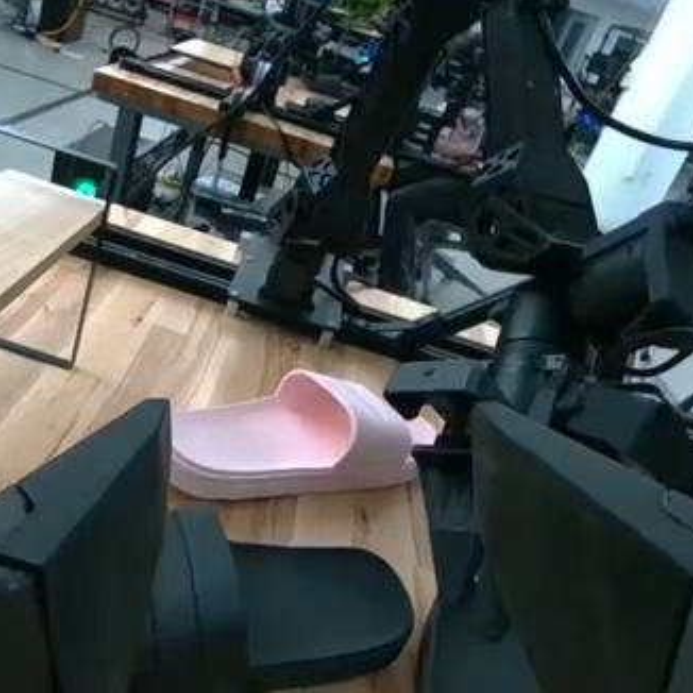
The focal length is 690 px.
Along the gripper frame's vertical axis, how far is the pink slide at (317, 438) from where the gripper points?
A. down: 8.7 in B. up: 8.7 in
A
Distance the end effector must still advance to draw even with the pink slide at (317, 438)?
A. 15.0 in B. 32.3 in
A
